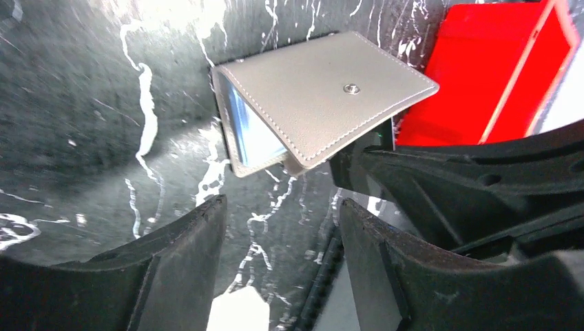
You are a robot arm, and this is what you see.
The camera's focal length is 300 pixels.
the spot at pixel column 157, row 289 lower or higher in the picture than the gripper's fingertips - Lower
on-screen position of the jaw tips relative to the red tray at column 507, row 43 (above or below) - Below
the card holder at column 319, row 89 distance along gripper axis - 2.0 in
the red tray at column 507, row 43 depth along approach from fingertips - 5.6 in
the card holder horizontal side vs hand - Right
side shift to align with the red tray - Right by 7.0 in
